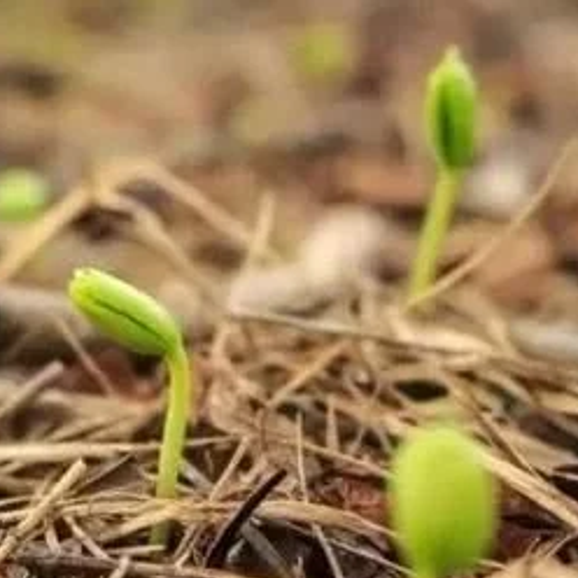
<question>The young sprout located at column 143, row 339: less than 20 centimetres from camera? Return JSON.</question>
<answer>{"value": false}</answer>
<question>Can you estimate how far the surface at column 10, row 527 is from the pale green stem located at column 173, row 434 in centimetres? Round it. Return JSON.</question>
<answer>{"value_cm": 3}</answer>
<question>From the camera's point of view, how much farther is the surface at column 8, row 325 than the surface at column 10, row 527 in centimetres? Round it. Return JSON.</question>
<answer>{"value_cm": 6}</answer>
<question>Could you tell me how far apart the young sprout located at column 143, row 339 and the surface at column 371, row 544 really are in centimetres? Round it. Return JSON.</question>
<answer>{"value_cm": 4}</answer>
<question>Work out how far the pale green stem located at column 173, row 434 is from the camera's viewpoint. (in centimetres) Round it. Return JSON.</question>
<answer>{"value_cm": 39}</answer>
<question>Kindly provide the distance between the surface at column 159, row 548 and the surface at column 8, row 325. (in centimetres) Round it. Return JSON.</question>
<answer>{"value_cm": 8}</answer>
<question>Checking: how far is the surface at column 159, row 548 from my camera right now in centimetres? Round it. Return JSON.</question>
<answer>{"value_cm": 39}</answer>
